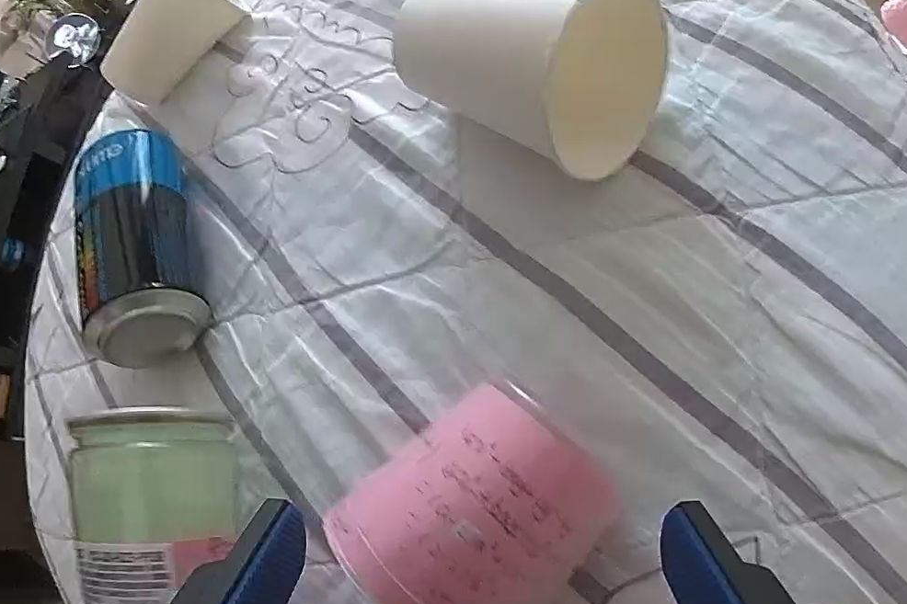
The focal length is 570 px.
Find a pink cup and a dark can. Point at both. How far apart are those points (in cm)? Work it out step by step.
Pink cup: at (472, 528), depth ~ 13.8 cm
Dark can: at (145, 308), depth ~ 21.3 cm
Offset in the image plane ~ 15.6 cm
Depth offset = 21.3 - 13.8 = 7.5 cm
Distance = sqrt(offset in the image plane**2 + depth offset**2) = sqrt(15.6**2 + 7.5**2) = 17.3 cm
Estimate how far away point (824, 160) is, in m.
0.173
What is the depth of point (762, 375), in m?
0.170
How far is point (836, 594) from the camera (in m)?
0.148
